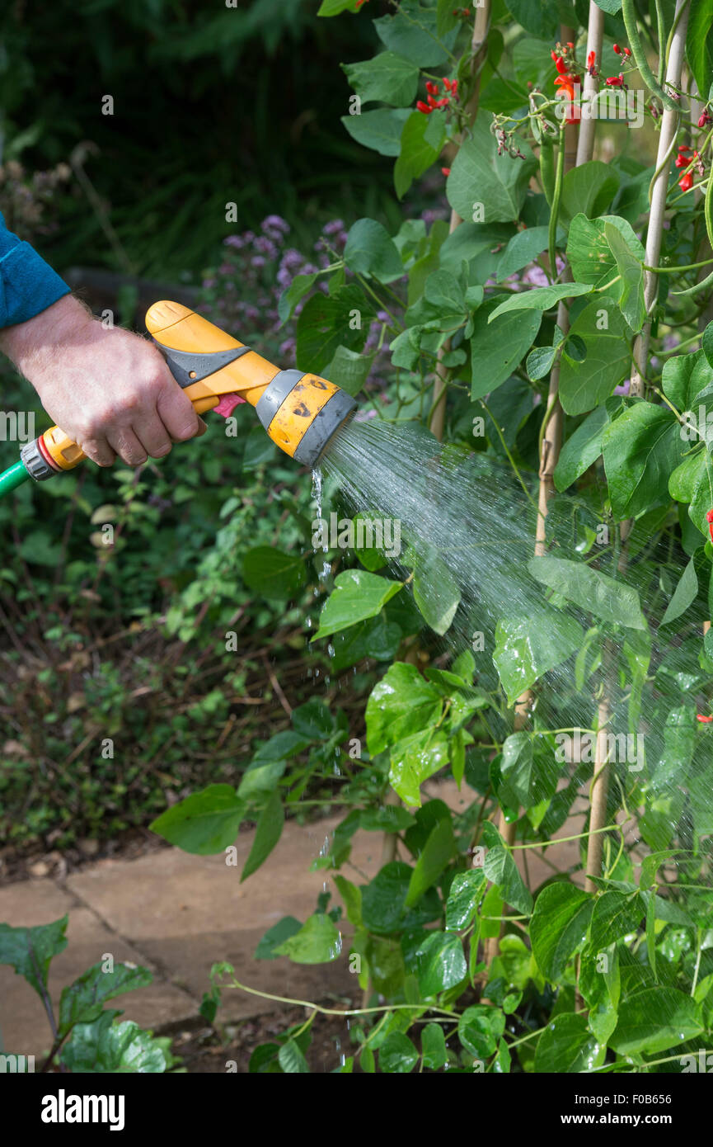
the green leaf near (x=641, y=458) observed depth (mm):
1033
